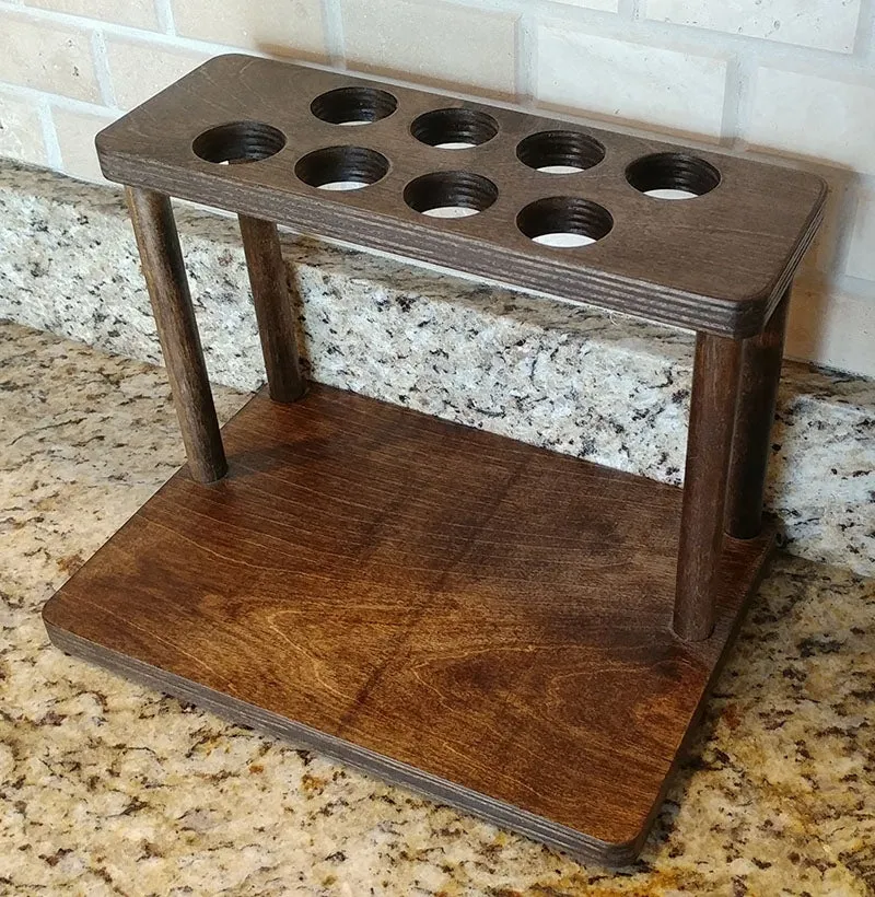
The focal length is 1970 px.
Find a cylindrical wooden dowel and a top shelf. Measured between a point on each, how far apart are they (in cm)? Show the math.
Cylindrical wooden dowel: at (707, 482), depth ≈ 79.8 cm
Top shelf: at (479, 185), depth ≈ 82.5 cm
Offset in the image plane ≈ 15.5 cm
Depth offset = 82.5 − 79.8 = 2.7 cm
Straight-line distance = √(offset in the image plane² + depth offset²) = √(15.5² + 2.7²) = 15.7 cm
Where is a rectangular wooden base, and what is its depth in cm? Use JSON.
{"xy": [421, 610], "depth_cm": 87.8}
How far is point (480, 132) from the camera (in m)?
0.872
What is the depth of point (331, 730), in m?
0.829
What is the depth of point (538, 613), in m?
0.873
